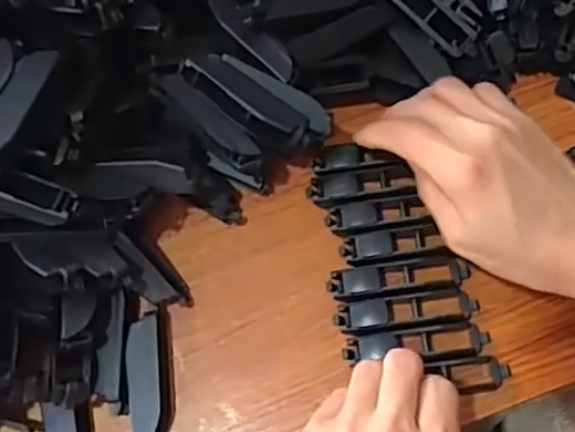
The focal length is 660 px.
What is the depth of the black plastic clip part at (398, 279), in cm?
36.2
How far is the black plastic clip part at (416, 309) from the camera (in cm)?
35.7
